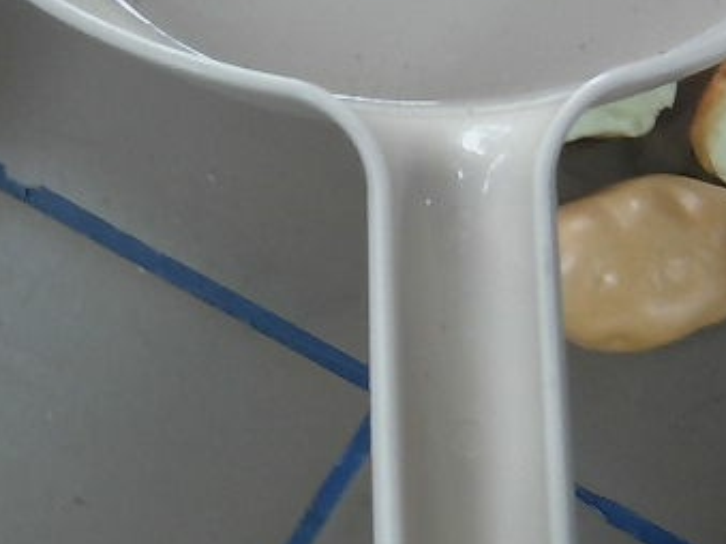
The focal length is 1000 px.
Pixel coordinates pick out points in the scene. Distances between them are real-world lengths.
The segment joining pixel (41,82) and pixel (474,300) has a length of 33.3 cm.
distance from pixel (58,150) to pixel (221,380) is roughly 12.1 cm
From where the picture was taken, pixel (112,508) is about 44.6 cm away.
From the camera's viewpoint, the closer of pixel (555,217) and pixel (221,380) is pixel (555,217).
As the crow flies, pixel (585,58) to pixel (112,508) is 31.8 cm.
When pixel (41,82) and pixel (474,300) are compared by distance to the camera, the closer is pixel (474,300).
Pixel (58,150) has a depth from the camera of 43.7 cm.
